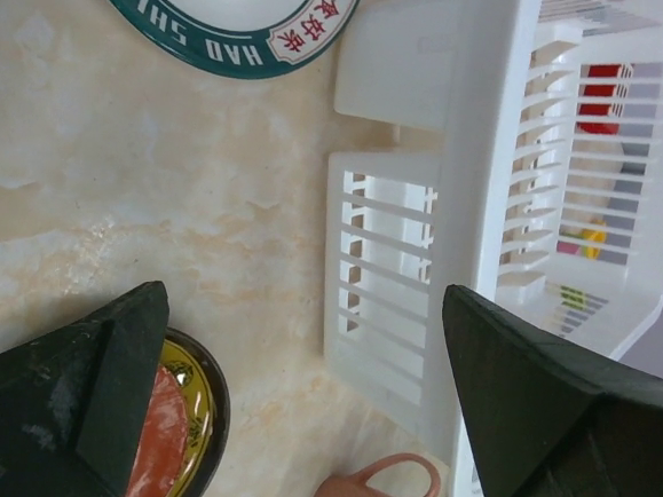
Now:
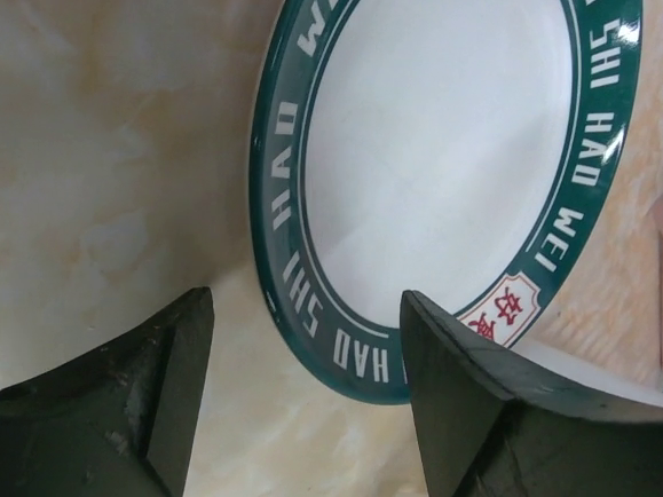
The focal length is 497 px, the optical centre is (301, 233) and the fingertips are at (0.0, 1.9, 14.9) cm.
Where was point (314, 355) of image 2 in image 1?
[193, 55]
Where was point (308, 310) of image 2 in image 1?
[173, 30]
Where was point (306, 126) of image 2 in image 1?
out of view
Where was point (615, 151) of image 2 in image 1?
out of view
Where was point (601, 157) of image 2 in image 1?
out of view
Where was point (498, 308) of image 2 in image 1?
out of view
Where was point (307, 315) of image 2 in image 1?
[173, 32]
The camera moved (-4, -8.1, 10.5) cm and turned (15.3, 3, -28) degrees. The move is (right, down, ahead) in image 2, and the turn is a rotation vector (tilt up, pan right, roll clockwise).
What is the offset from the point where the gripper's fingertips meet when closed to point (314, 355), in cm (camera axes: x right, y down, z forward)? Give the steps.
In image 1: (193, 55)
Lens distortion: small
Without the rotation = (193, 55) rotated by (-15.3, -3, 28) degrees = (235, 156)
Disparity in y = 156 - 355 = -199 px
Pixels from centre = 156 - 233 = -77 px
Depth = (focal length * move down - pixels from centre * move ahead) / disparity = (497 * (-8.1) - (-77) * 10.5) / (-199) = (-4025.7 - (-808.5)) / (-199) = -3217.2 / (-199) = 16.2 cm
Right of the camera = (x - centre x) * depth / focal length = (314 - 301) * 16.2 / 497 = 0.4 cm
Down from the camera = (y - centre y) * depth / focal length = (355 - 233) * 16.2 / 497 = 4.0 cm
Offset = (right, down, depth) - fingertips = (0.4, 4.0, 16.2) - (0.0, 1.9, 14.9) = (0.4, 2.1, 1.3) cm
Is that point where the fingertips would close? no
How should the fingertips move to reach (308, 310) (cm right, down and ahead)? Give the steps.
In image 1: (173, 30)
Lens distortion: small
Without the rotation = (173, 30) rotated by (-15.3, -3, 28) degrees = (230, 128)
Disparity in y = 128 - 310 = -182 px
Pixels from centre = 128 - 233 = -105 px
Depth = (focal length * move down - pixels from centre * move ahead) / disparity = (497 * (-8.1) - (-105) * 10.5) / (-182) = (-4025.7 - (-1102.5)) / (-182) = -2923.2 / (-182) = 16.1 cm
Right of the camera = (x - centre x) * depth / focal length = (308 - 301) * 16.1 / 497 = 0.2 cm
Down from the camera = (y - centre y) * depth / focal length = (310 - 233) * 16.1 / 497 = 2.5 cm
Offset = (right, down, depth) - fingertips = (0.2, 2.5, 16.1) - (0.0, 1.9, 14.9) = (0.2, 0.6, 1.2) cm
Is that point where the fingertips would close? maybe
